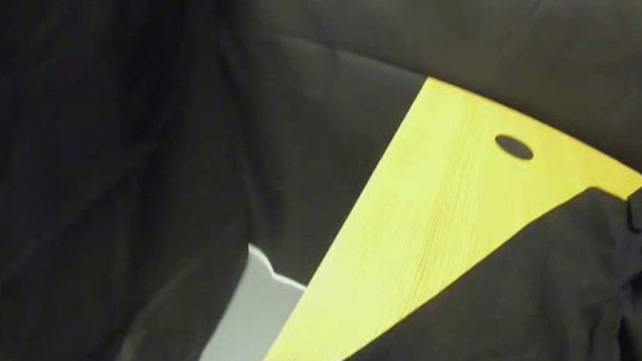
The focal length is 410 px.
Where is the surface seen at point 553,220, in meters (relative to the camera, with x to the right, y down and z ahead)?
(0.213, 0.034, 0.314)

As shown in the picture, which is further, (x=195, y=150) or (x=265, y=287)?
(x=265, y=287)

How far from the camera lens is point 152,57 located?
0.482 m

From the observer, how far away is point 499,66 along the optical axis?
0.568 m

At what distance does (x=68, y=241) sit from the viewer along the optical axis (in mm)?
400

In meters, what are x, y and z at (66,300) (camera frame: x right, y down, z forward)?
(-0.332, 0.164, 0.408)

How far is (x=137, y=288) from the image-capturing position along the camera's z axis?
571 millimetres

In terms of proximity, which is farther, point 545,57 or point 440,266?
point 545,57

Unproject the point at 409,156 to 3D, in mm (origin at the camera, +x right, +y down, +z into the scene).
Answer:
(84, -27, 372)

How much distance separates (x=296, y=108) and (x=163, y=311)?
0.508m

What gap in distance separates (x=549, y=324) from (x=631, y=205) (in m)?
0.256

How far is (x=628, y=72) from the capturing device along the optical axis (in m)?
0.471

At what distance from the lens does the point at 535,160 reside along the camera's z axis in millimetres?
425

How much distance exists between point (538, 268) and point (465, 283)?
0.074 metres

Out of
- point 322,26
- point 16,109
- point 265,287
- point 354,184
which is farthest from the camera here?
point 265,287

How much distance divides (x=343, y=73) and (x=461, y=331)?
1.826 ft

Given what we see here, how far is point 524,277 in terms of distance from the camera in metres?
0.255

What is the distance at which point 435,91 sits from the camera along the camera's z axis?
0.542 m

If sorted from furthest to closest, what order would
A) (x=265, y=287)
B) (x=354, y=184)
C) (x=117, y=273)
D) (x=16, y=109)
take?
1. (x=265, y=287)
2. (x=354, y=184)
3. (x=117, y=273)
4. (x=16, y=109)

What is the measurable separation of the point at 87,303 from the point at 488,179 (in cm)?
53.6

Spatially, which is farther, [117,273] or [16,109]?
[117,273]

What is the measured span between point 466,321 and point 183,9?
1.971 ft

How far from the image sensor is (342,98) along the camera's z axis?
69.8 cm
